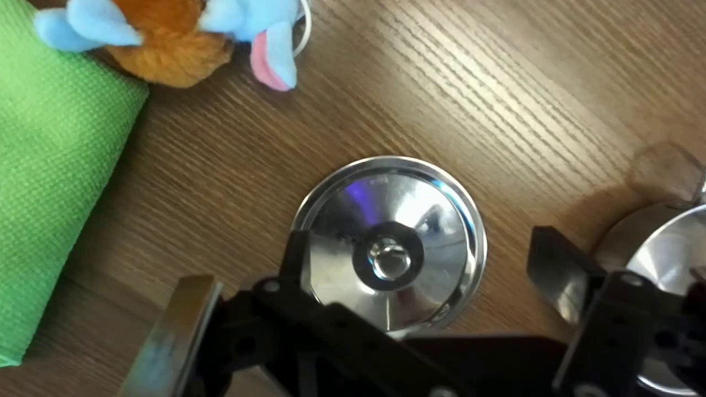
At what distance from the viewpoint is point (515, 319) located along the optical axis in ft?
0.714

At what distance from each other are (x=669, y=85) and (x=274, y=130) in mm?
197

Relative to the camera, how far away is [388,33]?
7.25 inches

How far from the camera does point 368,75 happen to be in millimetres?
187

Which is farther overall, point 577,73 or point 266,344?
point 577,73

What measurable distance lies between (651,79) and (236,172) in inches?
8.22

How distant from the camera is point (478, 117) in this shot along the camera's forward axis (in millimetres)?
194

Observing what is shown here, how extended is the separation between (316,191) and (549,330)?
148 millimetres

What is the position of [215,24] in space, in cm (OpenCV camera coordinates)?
(-5.3, -6.7, 15.5)

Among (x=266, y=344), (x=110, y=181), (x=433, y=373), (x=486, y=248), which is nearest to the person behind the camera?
(x=433, y=373)

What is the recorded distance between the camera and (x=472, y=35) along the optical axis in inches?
7.40

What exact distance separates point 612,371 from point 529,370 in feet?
0.053

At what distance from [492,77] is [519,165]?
0.147 feet

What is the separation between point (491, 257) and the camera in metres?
0.209

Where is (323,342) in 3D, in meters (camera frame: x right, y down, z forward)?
(-0.007, 0.032, 0.091)

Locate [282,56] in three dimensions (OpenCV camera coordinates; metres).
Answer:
(-0.029, -0.058, 0.162)

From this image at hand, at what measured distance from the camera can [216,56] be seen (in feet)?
0.529

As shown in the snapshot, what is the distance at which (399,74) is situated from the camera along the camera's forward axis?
188mm

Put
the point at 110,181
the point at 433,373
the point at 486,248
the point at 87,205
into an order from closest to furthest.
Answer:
1. the point at 433,373
2. the point at 87,205
3. the point at 110,181
4. the point at 486,248

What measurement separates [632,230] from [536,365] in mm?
150

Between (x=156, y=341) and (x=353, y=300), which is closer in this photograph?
(x=156, y=341)

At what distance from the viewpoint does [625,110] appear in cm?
20.2

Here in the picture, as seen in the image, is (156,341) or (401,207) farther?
(401,207)
